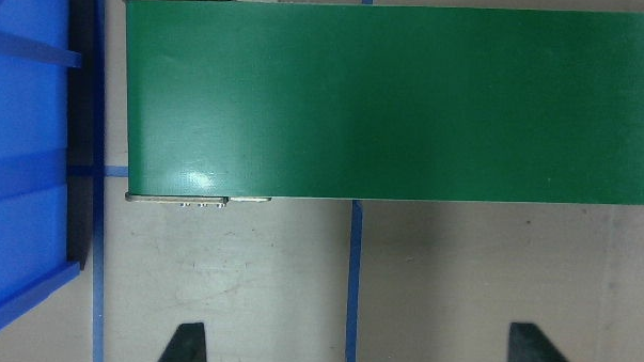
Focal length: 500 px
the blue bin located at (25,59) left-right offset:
0.24 meters to the left.
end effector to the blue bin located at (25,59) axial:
0.22 meters.
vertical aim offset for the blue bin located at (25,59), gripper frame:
0.10 meters up.
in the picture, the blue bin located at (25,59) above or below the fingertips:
Above.
